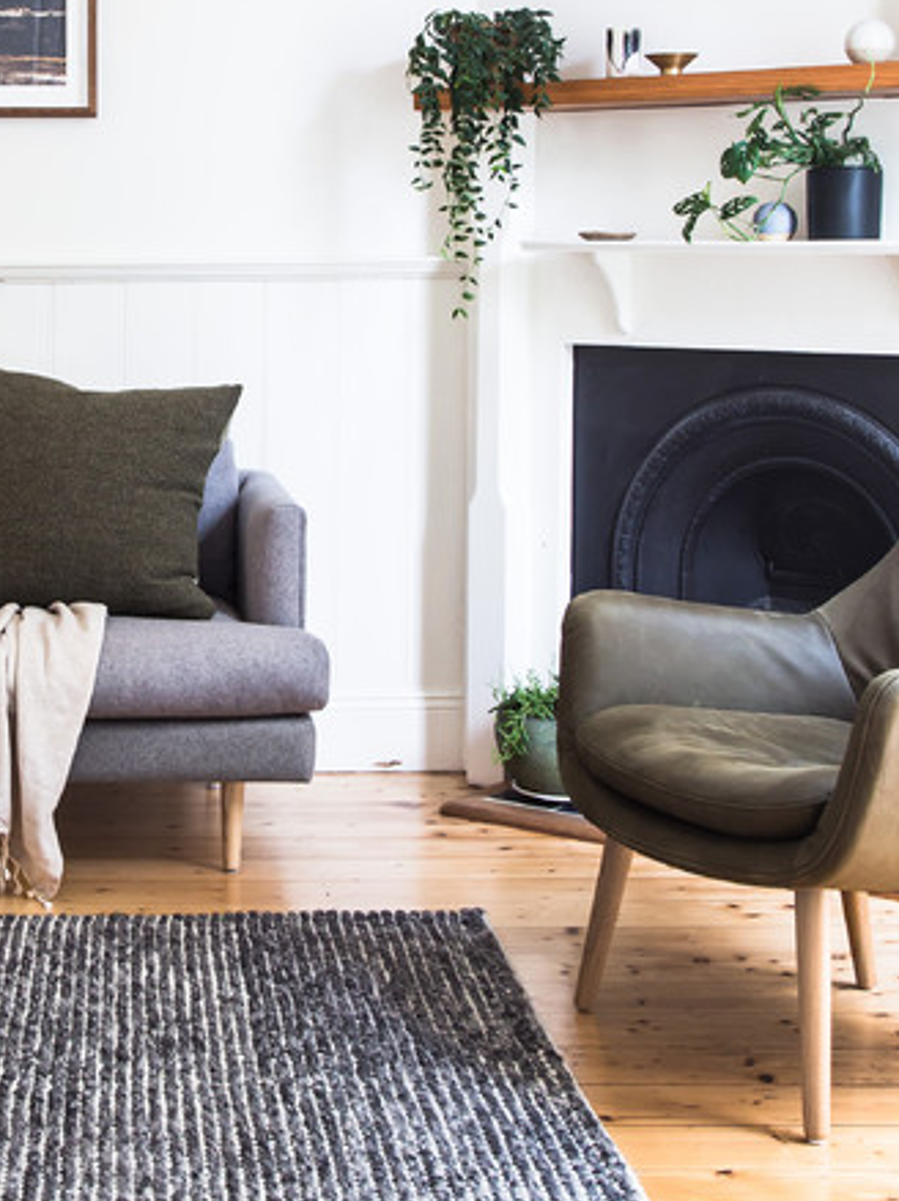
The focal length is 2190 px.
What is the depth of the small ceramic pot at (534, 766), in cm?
450.4
